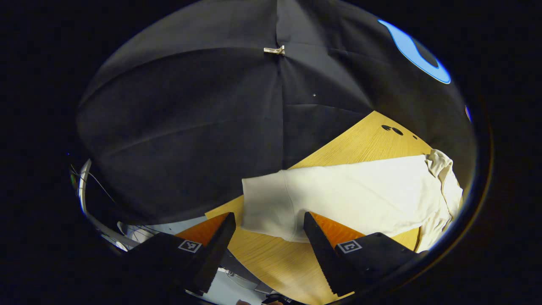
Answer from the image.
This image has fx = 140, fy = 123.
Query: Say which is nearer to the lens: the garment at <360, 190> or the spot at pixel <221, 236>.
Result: The spot at pixel <221, 236>
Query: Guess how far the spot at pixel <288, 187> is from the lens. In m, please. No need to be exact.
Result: 0.20 m
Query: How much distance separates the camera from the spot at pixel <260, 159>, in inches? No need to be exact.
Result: 25 in
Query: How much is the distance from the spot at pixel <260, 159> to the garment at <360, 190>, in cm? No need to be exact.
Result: 51 cm
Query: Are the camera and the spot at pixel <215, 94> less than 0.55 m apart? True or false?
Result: True
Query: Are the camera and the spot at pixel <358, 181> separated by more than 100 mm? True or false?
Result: True
